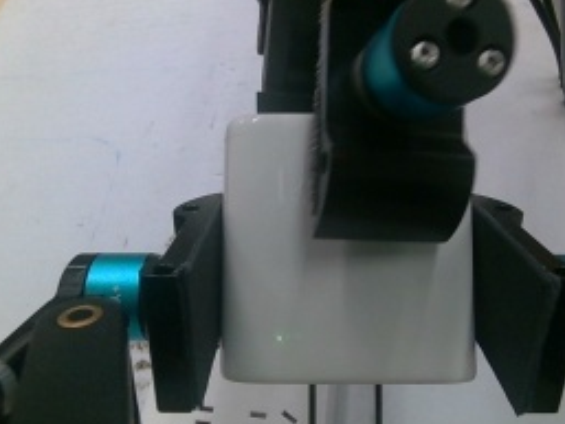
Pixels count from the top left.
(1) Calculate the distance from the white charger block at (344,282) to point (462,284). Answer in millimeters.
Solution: 23 mm.
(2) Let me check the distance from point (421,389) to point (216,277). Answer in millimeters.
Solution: 175 mm.
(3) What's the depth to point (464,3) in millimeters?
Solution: 63 mm.
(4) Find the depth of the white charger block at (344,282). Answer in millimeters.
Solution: 91 mm.
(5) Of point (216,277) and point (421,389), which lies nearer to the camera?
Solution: Point (216,277).
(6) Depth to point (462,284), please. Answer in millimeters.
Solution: 90 mm.
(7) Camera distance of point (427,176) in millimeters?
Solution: 74 mm.
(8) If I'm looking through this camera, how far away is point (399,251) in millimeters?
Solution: 91 mm.
